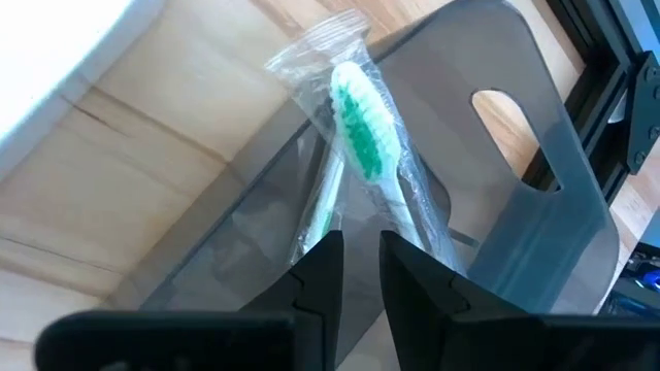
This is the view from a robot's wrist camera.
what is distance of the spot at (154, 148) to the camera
Approx. 0.130 m.
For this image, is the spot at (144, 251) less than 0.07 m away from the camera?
No.
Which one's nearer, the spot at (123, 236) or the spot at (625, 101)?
The spot at (123, 236).
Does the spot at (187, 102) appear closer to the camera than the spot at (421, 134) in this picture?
Yes.
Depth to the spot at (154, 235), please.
Approx. 0.137 m.
